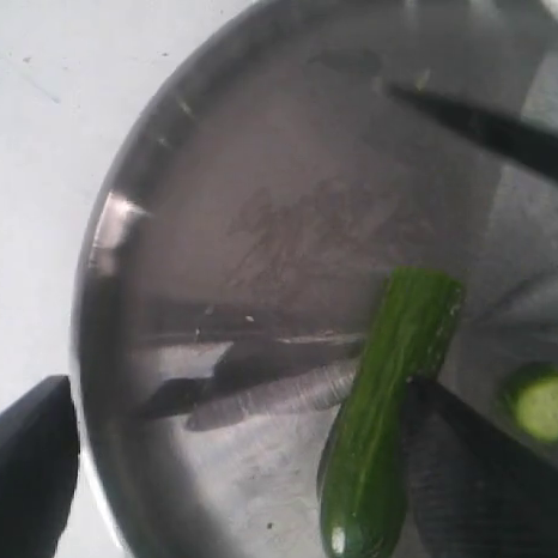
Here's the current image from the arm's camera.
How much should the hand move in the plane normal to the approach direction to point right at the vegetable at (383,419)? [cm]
right: 4.1 cm / down: 2.9 cm

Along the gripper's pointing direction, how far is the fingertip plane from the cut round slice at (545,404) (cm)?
6.8 cm

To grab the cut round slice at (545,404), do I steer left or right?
right

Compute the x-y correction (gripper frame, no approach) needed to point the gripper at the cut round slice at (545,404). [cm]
right: 10.3 cm / down: 4.3 cm

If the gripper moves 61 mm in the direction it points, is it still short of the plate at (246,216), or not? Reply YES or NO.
YES

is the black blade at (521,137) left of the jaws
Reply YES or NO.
NO

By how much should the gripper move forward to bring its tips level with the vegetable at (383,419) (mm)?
40 mm

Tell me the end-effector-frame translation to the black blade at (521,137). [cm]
right: 10.1 cm / up: 3.9 cm / forward: 11.2 cm

